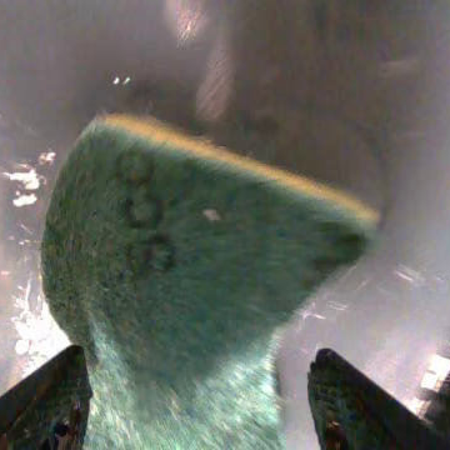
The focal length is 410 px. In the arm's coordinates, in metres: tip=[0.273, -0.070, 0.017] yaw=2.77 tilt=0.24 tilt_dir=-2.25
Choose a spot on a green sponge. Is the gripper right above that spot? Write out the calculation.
Green sponge: at (159, 220)
Spot straight below the gripper: (189, 326)
Offset right in the picture ≈ -0.008 m
Offset up in the picture ≈ 0.032 m
Picture right, in the arm's axes = (cos(yaw), sin(yaw)) = (cos(2.77), sin(2.77)) = (-0.932, 0.363)
Picture up, in the arm's axes = (-sin(yaw), cos(yaw)) = (-0.363, -0.932)
Move = offset right × picture right + offset up × picture up = -0.008 × (-0.932, 0.363) + 0.032 × (-0.363, -0.932) = (-0.004, -0.033) m
Goal = tip + move = (0.273, -0.070) + (-0.004, -0.033) = (0.269, -0.103) m
Length of the move = √((-0.004)² + (-0.033)²) = 0.033 m
Lined up (within 0.02 m)? 0.033 ≥ 0.02, so no
